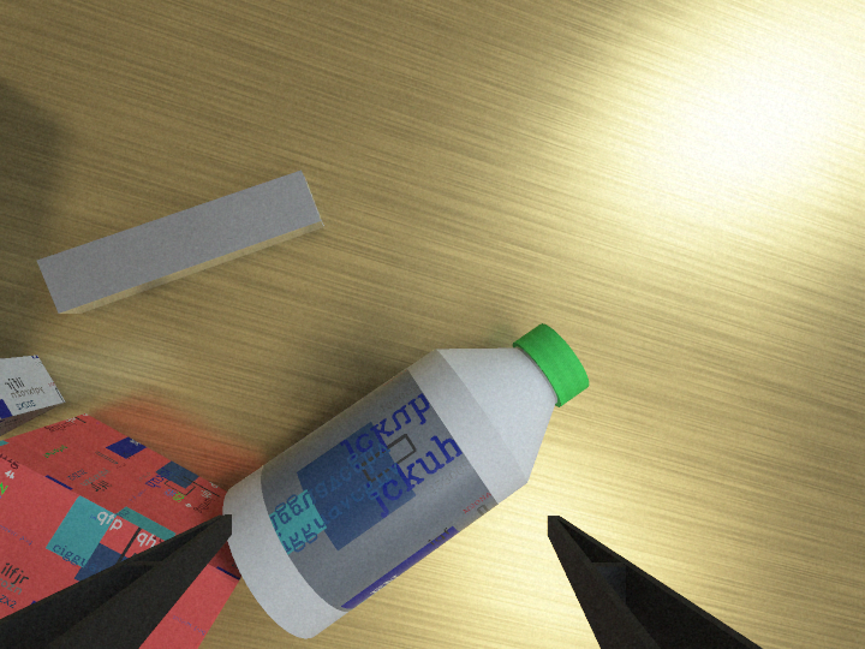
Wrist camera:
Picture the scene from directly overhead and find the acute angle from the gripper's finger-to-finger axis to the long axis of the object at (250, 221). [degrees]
~21 deg
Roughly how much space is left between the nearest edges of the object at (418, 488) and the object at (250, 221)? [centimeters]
~6.7 centimeters
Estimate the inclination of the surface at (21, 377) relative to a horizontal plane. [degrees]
~90 deg
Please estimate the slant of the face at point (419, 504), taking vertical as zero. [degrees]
~81 deg
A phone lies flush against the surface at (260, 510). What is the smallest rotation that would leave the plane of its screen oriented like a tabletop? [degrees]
~45 deg
